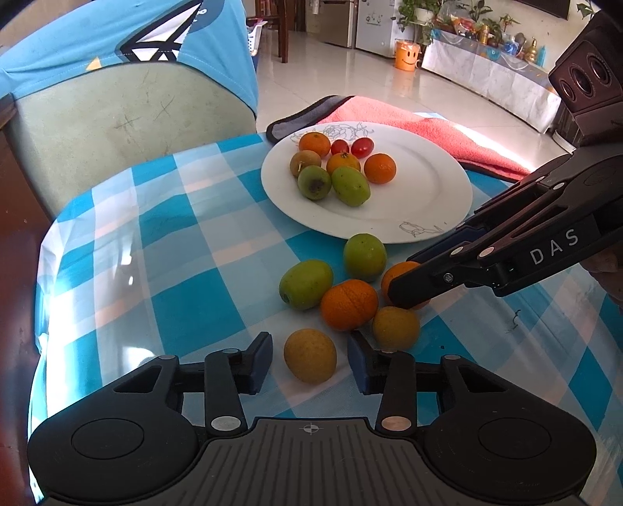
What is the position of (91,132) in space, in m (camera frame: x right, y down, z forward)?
(-0.254, -0.156, 0.234)

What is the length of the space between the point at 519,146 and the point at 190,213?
167.4cm

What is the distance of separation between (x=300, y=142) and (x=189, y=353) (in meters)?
0.220

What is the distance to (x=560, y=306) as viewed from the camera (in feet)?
0.601

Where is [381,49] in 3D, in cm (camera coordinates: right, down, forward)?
(63.8, -203.6, 208.3)

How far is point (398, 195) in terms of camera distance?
9.86 inches

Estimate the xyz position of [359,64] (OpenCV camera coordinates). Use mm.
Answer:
(373, -1624, 1876)

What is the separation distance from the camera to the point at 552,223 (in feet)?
0.241

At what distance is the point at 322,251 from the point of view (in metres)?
0.217

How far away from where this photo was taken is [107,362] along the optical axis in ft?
0.513

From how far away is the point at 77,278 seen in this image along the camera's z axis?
0.203m

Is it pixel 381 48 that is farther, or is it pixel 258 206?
pixel 381 48

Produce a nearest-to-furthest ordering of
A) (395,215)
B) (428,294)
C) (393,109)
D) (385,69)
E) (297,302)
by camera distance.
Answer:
(428,294) < (297,302) < (395,215) < (393,109) < (385,69)

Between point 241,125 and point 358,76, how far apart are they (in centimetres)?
173.1

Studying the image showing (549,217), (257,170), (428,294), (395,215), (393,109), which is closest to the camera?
(549,217)

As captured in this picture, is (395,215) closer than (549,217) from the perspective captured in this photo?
No

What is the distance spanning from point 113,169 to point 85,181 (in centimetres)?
4.2

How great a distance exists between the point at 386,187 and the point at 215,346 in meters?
0.200

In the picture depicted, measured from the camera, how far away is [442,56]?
5.576 feet

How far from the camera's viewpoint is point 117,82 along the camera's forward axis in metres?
0.212

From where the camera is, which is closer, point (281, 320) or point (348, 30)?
point (281, 320)

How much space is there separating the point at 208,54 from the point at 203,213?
191 mm

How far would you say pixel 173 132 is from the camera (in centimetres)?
29.6
